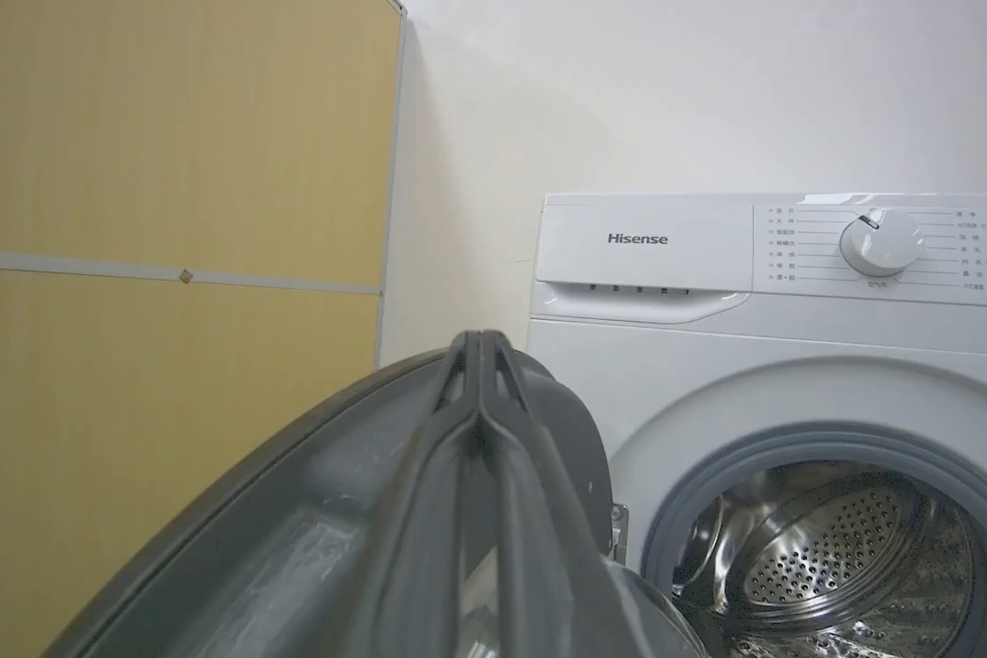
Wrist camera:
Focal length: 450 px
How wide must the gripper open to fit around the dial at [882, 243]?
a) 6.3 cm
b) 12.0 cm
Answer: a) 6.3 cm
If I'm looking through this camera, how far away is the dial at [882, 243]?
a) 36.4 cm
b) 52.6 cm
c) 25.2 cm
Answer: a) 36.4 cm
